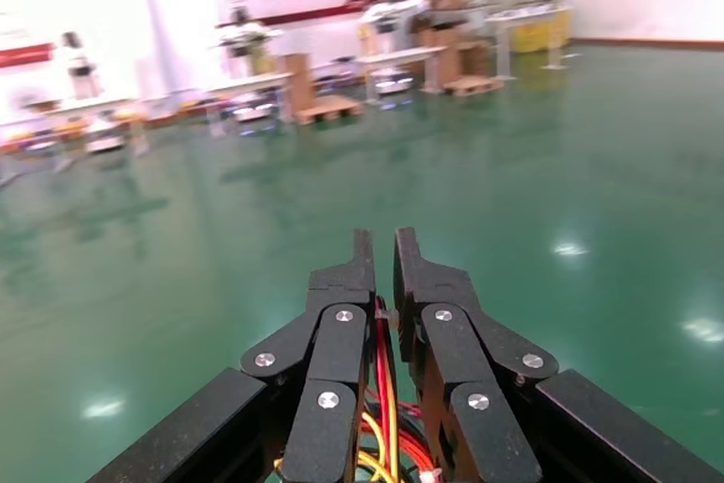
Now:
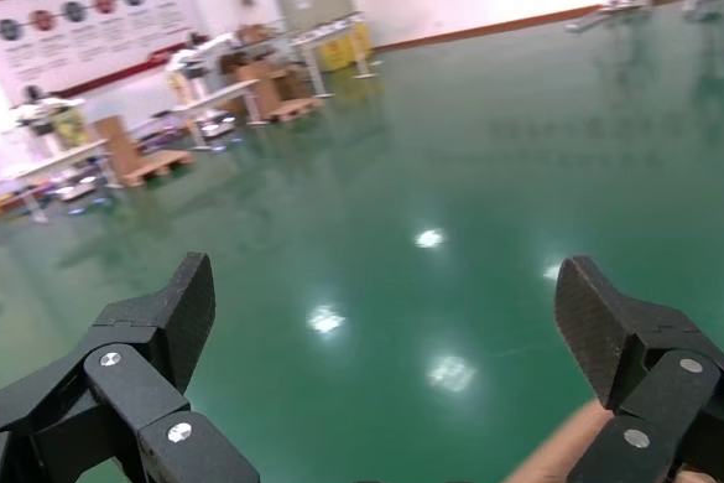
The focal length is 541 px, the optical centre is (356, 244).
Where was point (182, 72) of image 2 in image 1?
[374, 25]
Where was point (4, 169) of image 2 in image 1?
[197, 78]
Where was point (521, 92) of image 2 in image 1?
out of view
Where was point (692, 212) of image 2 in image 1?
out of view
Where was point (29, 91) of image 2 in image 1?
[236, 13]
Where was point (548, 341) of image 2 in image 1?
[682, 407]
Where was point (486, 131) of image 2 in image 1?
[674, 162]
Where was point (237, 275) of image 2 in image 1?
[380, 238]
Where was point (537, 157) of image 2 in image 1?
out of view
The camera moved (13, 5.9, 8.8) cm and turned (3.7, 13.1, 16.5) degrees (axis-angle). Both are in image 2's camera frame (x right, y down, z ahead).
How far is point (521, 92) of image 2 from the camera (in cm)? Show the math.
Same point in image 1: out of view, so can't triangulate
Depth ≈ 504.2 cm
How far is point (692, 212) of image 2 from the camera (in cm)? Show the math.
Same point in image 1: out of view, so can't triangulate
Depth ≈ 266.8 cm
